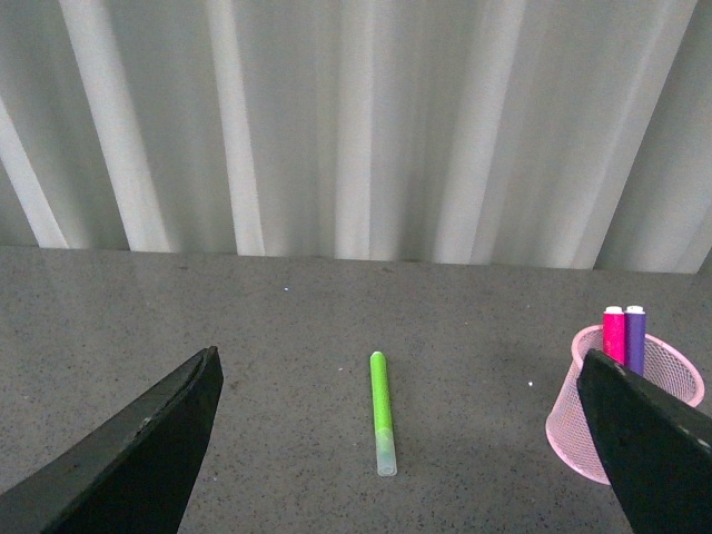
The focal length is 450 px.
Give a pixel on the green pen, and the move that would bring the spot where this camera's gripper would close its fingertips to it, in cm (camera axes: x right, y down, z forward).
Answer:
(381,413), offset (1.4, 10.6, 30.2)

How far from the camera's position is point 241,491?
345 mm

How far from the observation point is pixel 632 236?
66.1cm

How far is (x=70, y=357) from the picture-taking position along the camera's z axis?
462 millimetres

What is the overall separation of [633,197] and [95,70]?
72.2cm

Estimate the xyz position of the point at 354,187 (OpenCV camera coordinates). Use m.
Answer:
(-0.002, -0.117, 0.601)

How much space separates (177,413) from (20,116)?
65.2cm

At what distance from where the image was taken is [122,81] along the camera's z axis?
52.5 cm

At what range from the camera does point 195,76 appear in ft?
1.84

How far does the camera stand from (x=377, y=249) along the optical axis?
0.65m

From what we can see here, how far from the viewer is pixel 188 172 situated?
636mm

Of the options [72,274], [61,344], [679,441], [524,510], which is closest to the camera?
[679,441]

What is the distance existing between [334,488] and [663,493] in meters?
0.31

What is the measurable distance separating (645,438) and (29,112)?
0.71 metres

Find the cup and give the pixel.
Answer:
(579, 427)

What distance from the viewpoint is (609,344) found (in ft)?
1.18

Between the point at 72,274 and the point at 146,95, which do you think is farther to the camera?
the point at 72,274

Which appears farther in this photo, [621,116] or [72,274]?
[72,274]

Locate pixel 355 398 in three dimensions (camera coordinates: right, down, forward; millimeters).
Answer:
(0, 121, 431)
